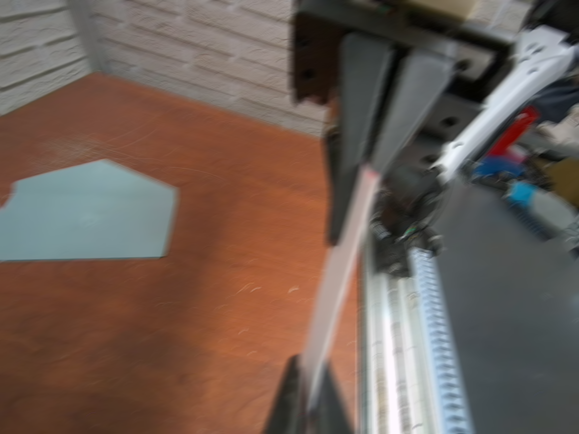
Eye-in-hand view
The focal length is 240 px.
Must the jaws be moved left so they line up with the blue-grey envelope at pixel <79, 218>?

Yes.

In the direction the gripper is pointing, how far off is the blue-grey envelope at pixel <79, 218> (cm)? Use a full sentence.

The forward distance from the fingertips along the gripper's axis to the blue-grey envelope at pixel <79, 218> is 27.3 cm.

